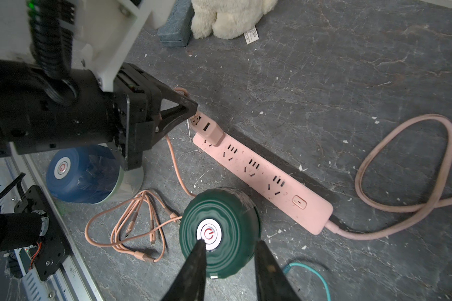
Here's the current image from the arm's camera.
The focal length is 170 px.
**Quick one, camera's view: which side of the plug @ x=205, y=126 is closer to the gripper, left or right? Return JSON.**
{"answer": "right"}

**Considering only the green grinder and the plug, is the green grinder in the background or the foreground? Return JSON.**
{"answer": "the foreground"}

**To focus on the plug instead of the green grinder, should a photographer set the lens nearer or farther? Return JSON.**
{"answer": "farther"}

